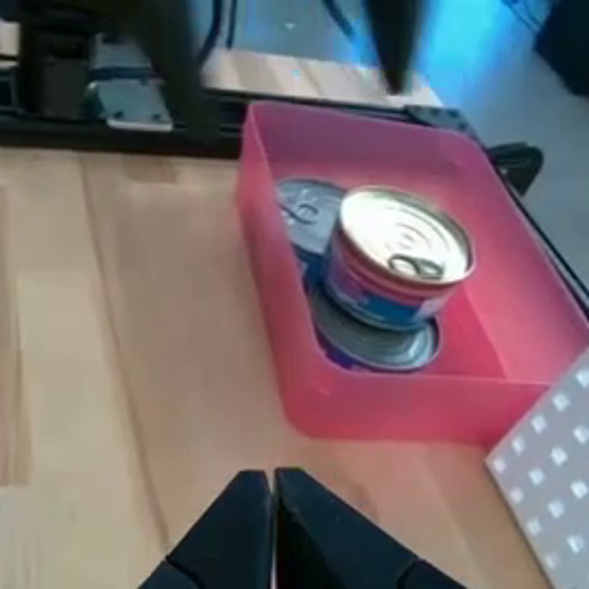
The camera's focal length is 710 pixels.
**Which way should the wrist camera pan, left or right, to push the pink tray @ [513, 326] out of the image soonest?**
left

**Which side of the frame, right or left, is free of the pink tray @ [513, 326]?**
left

